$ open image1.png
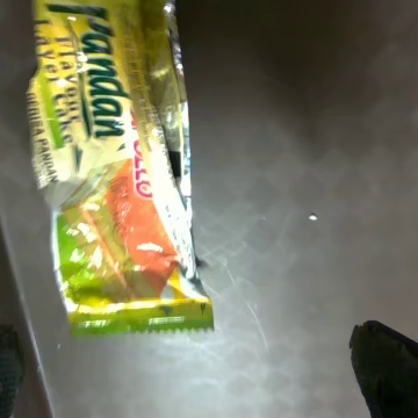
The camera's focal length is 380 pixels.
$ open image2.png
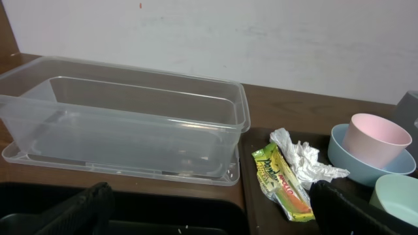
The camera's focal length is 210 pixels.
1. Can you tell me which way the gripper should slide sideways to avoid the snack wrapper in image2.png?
Left.
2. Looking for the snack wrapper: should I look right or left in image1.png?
Left.
